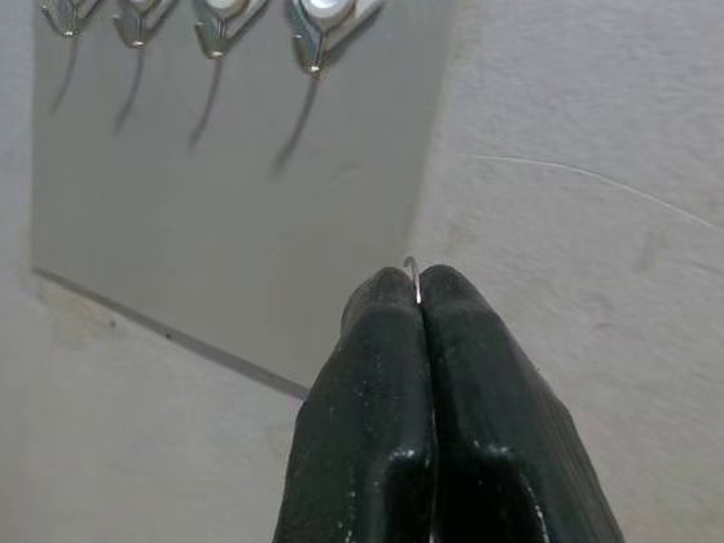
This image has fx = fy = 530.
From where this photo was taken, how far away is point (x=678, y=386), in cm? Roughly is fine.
About 19 cm.
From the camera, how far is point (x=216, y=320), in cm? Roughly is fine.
About 30 cm.
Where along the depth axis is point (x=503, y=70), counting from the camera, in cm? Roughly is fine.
About 21 cm.
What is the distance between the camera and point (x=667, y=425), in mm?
About 197 mm.
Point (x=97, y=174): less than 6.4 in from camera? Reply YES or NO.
NO.
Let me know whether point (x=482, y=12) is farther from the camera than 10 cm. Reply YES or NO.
YES.
